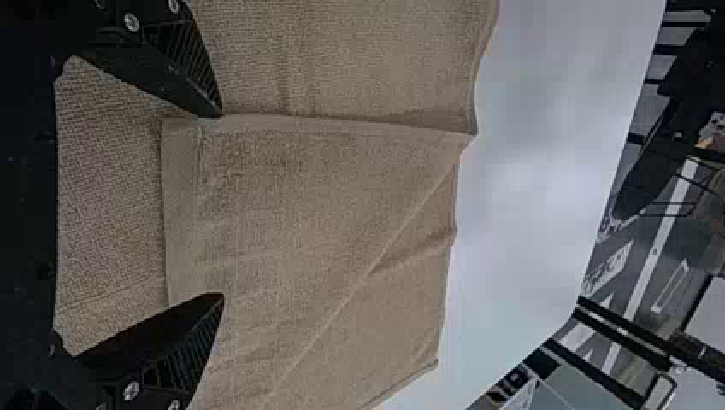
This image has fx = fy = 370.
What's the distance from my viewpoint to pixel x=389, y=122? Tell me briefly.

Roughly 296 mm from the viewpoint.

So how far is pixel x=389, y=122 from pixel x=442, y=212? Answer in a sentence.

It's about 127 mm.

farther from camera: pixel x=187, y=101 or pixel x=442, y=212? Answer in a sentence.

Pixel x=442, y=212 is further away.

